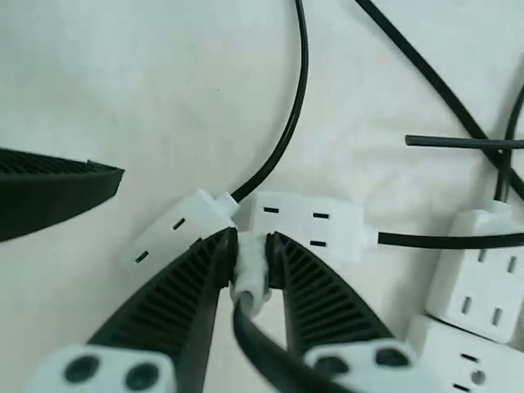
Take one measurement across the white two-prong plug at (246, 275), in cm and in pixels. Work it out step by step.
True size ≈ 1.1 cm
Edge pixels: (233, 275), (268, 275)
Size in pixels = 268 - 233 = 35 px
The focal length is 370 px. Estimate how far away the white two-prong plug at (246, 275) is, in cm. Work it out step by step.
Distance from the camera = focal length · true size / size in pixels = 370 · 1.1 / 35 = 11.6 cm
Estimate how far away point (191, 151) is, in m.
0.190
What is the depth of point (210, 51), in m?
0.198
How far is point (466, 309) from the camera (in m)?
0.148
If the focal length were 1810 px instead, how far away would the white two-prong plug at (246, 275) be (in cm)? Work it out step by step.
Distance from the camera = focal length · true size / size in pixels = 1810 · 1.1 / 35 = 56.9 cm
